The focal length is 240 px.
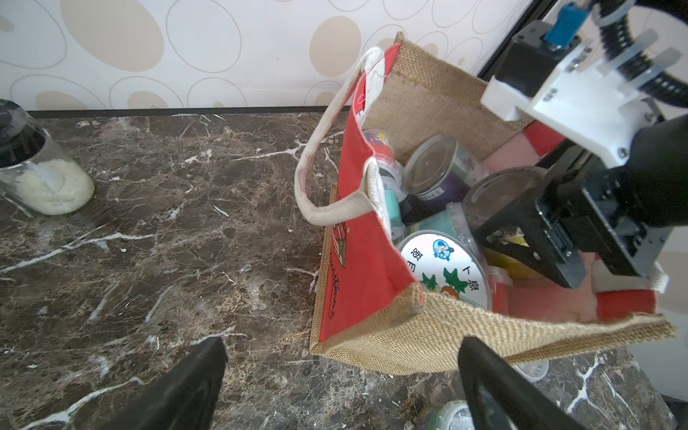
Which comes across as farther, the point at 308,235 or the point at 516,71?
the point at 308,235

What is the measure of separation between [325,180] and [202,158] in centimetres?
20.1

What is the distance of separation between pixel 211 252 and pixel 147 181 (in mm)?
142

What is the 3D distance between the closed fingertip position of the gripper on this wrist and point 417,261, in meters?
0.107

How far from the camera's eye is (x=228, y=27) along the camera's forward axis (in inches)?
14.85

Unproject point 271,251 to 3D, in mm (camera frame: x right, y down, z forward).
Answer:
(-101, 49, 348)

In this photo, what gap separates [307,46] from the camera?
1.455 ft

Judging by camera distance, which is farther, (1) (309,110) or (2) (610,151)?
(1) (309,110)

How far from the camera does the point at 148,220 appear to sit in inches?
12.70

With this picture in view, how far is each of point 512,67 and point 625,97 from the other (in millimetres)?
60

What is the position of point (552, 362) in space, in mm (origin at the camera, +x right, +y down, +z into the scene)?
(339, 222, 386)

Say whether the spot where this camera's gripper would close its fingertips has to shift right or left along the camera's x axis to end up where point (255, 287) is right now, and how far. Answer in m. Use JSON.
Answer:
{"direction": "left", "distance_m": 0.114}

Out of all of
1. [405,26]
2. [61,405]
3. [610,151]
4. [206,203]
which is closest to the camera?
[610,151]

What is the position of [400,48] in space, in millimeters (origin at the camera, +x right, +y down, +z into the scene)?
(60, -155, 240)

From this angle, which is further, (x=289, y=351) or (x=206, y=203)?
(x=206, y=203)

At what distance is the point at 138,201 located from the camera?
0.330 metres

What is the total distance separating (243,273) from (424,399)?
0.930ft

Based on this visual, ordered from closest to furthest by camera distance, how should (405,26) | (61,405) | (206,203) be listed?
(61,405)
(206,203)
(405,26)

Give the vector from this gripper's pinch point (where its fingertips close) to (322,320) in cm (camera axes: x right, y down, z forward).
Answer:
(-2.5, 7.8, 21.8)

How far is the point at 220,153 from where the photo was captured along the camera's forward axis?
399 millimetres

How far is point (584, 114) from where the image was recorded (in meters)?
0.143

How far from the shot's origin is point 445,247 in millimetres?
195

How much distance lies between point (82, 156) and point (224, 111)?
0.689 ft

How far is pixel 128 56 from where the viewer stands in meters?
0.361

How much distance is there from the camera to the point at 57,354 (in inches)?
9.54

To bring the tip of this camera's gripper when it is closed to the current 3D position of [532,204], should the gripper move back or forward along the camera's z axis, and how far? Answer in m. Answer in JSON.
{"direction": "forward", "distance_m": 0.056}

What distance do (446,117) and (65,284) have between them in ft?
1.551
